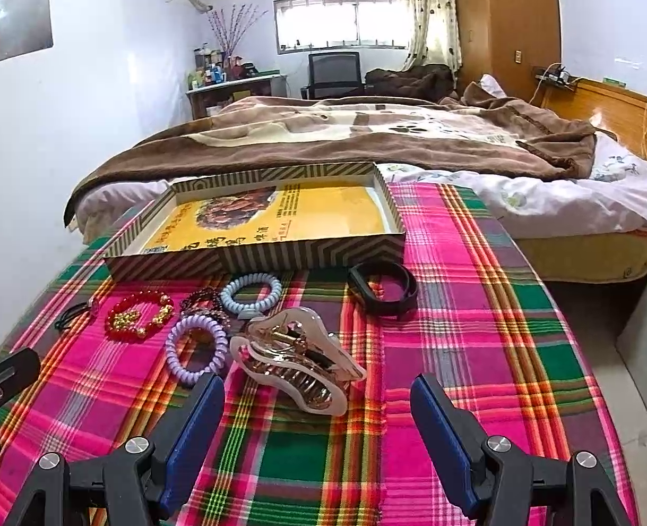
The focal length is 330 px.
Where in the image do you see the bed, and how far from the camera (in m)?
(371, 136), 0.956 m

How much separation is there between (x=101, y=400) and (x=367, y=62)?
2.911 meters

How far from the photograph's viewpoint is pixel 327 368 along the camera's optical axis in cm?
18.2

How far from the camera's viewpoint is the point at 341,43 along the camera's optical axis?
7.883 ft

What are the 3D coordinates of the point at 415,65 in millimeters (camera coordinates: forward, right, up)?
(2277, 757, 1648)

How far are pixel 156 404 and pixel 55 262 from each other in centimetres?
152.3

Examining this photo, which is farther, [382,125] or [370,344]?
[382,125]

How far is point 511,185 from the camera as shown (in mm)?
661

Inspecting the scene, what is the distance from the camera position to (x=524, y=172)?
72.8cm

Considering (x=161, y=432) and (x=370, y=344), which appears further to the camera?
(x=370, y=344)

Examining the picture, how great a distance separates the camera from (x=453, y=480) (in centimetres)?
6.6

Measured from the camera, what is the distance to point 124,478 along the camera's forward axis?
0.052 m

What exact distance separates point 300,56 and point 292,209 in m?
2.668

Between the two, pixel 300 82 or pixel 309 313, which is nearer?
pixel 309 313

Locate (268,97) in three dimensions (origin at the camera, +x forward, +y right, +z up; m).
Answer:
(1.844, -0.335, 1.043)

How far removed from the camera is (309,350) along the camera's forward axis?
0.609ft

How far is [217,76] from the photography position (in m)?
2.302

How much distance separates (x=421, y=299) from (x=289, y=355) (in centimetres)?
13.7
